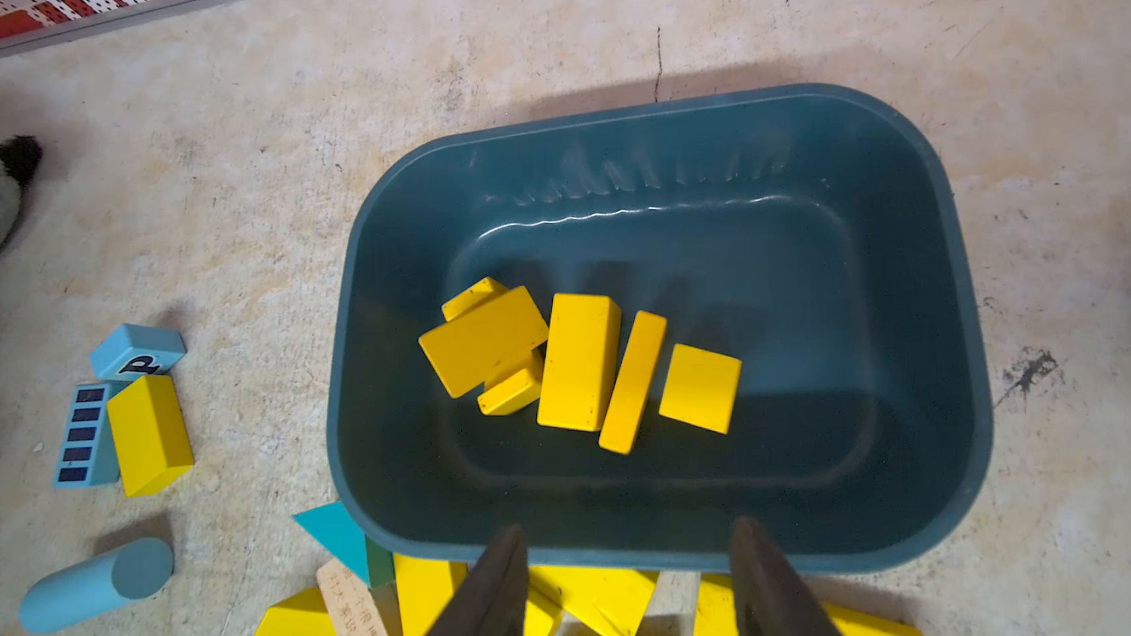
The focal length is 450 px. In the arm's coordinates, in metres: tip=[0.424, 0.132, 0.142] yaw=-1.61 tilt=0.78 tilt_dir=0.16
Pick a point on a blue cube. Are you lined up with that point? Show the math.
Blue cube: pixel (140, 350)
Going straight down, the gripper lands at: (668, 511)
Offset right in the picture: about -0.314 m
Offset up in the picture: about 0.073 m
Picture right, in the arm's axes = (cos(yaw), sin(yaw)) = (cos(-1.61), sin(-1.61)) = (-0.039, -0.999)
Picture up, in the arm's axes = (-sin(yaw), cos(yaw)) = (0.999, -0.039)
Move = offset right * picture right + offset up * picture up = -0.314 * (-0.039, -0.999) + 0.073 * (0.999, -0.039) = (0.085, 0.311) m
Target = tip + move = (0.424, 0.132) + (0.085, 0.311) = (0.509, 0.443) m
Distance to move = sqrt(0.085^2 + 0.311^2) = 0.322 m
Lined up (within 0.02 m)? 0.322 >= 0.02, so no
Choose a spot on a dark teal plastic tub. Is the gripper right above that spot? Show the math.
Dark teal plastic tub: pixel (753, 214)
Going straight down, the gripper lands at: (668, 511)
Offset right in the picture: about 0.046 m
Offset up in the picture: about 0.134 m
Picture right, in the arm's axes = (cos(yaw), sin(yaw)) = (cos(-1.61), sin(-1.61)) = (-0.039, -0.999)
Picture up, in the arm's axes = (-sin(yaw), cos(yaw)) = (0.999, -0.039)
Move = offset right * picture right + offset up * picture up = 0.046 * (-0.039, -0.999) + 0.134 * (0.999, -0.039) = (0.132, -0.051) m
Target = tip + move = (0.424, 0.132) + (0.132, -0.051) = (0.556, 0.081) m
Distance to move = sqrt(0.132^2 + (-0.051)^2) = 0.142 m
Lined up (within 0.02 m)? 0.142 >= 0.02, so no
